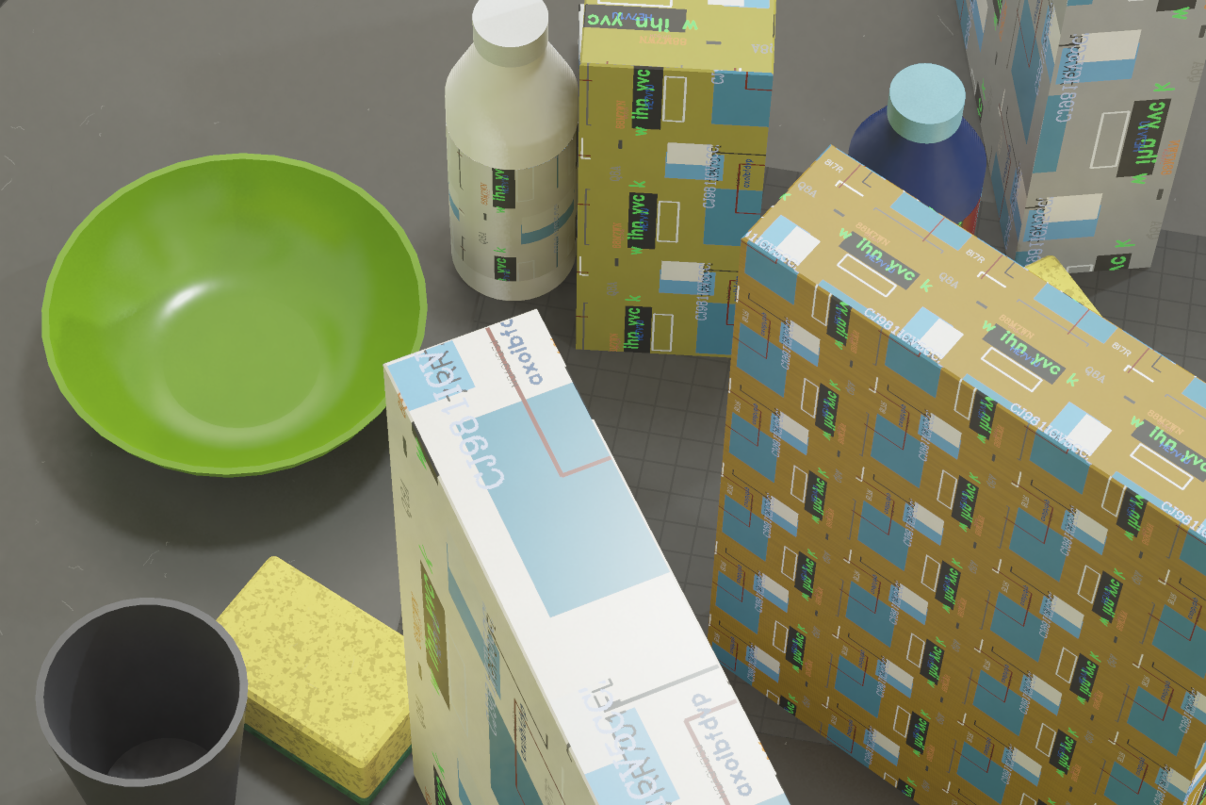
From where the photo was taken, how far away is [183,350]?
4.760 feet

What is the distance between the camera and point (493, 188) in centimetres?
140.1

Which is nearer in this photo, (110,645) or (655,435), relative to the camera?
(110,645)

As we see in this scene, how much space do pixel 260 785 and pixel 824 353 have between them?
335 mm

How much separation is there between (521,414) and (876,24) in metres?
0.521

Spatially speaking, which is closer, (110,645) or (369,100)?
(110,645)

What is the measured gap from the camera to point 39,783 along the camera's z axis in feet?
4.421

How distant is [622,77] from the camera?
1.295 m

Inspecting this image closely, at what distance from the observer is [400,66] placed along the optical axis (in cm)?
153.8

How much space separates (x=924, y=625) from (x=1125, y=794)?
93 mm

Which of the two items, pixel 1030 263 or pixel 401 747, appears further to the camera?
pixel 1030 263

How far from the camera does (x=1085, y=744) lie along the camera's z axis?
1.219 meters

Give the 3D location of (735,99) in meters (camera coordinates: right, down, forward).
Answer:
(0.050, -0.115, 1.302)

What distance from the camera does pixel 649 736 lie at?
3.369 ft

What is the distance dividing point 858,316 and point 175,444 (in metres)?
0.402

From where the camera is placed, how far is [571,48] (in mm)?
1544

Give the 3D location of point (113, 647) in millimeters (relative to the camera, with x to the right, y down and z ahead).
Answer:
(-186, 93, 1301)

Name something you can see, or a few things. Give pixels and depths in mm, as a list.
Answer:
- cup [146,705]: 1336 mm
- bottle [512,155]: 1381 mm
